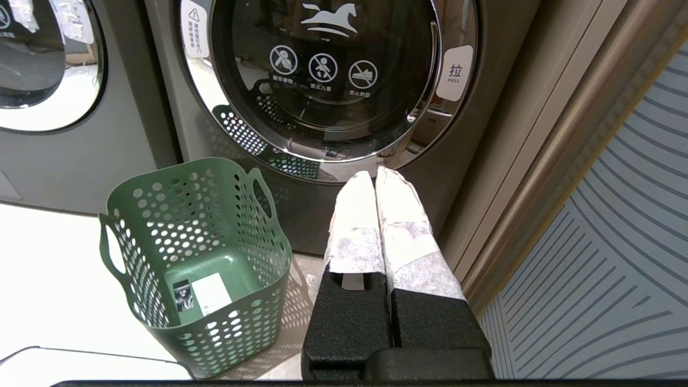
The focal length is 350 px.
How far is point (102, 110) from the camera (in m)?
0.785
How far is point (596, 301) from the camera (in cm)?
28.4
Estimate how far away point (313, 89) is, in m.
0.675
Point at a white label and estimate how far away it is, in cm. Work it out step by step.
Location: (212, 292)
Endpoints: (197, 299), (225, 288)
Apparent span = sqrt((225 - 197)^2 + (299 - 288)^2) = 30 px
Physical span: about 7.2 cm
Distance from the camera = focal length * physical span / apparent span = 350 * 7.2 / 30 = 84.0 cm
